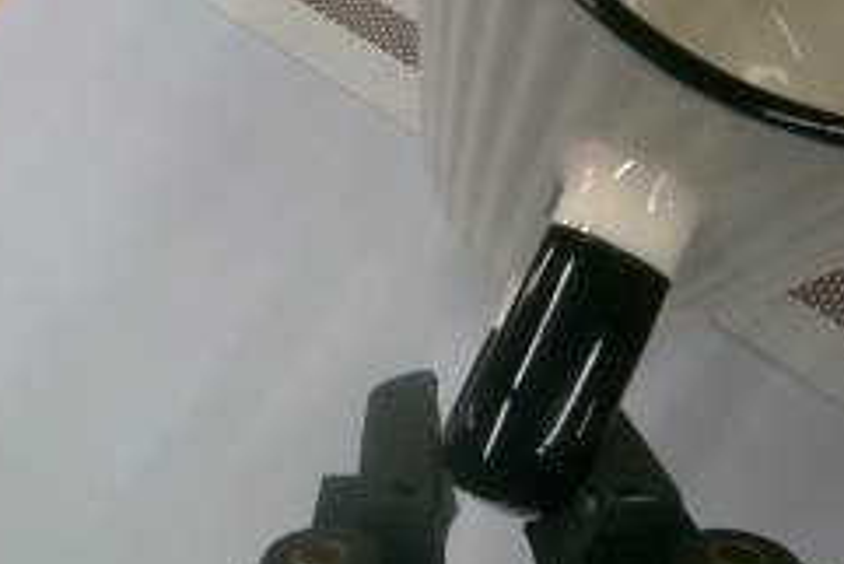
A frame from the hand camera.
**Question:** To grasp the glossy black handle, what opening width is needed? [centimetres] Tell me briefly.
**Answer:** The glossy black handle is roughly 1.3 centimeters across.

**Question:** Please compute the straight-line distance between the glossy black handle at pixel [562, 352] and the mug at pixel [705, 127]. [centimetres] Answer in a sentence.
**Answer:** The 3D distance between the glossy black handle at pixel [562, 352] and the mug at pixel [705, 127] comes to 2.1 centimeters.

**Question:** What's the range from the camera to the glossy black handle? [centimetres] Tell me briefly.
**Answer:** The depth of the glossy black handle is 6.7 centimeters.

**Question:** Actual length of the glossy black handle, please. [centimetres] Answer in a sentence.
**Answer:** In the real world, the longest dimension of the glossy black handle is about 2.4 centimeters.

